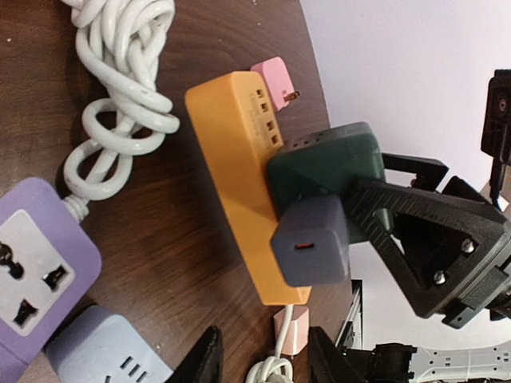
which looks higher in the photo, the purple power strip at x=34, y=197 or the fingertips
In the photo, the purple power strip at x=34, y=197 appears higher than the fingertips.

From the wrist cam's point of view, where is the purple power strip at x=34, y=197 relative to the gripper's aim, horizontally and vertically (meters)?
You'd go 0.082 metres to the left and 0.058 metres up.

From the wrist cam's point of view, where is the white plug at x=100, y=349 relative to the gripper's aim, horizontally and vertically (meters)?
You'd go 0.070 metres to the left and 0.008 metres down.

